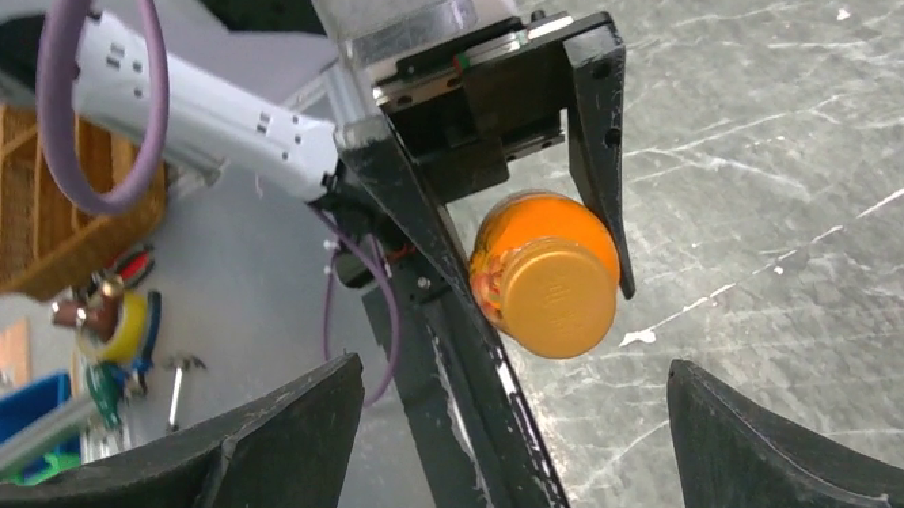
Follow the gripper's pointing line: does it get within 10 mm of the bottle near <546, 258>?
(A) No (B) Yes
A
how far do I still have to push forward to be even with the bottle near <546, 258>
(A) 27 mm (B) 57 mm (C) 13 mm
B
